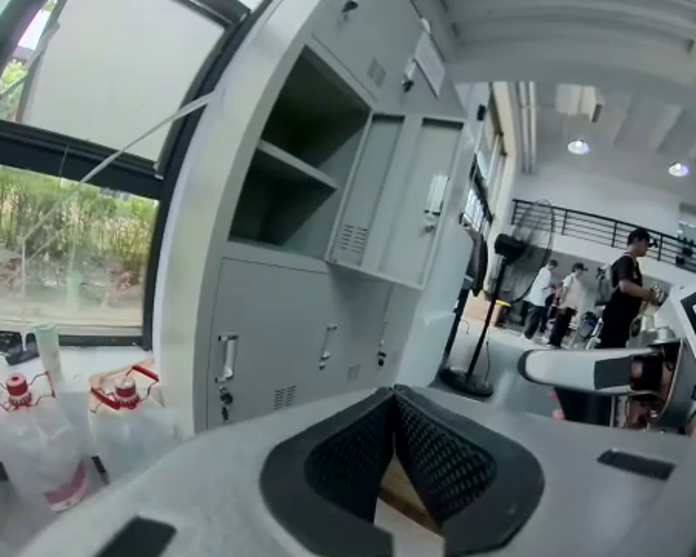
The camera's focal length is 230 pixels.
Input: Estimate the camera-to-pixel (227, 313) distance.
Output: 42.5 cm
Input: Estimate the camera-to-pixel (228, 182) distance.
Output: 36.5 cm
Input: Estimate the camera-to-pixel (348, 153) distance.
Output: 60.1 cm
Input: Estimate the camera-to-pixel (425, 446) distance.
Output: 7.7 cm
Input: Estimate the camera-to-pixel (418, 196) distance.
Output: 49.3 cm
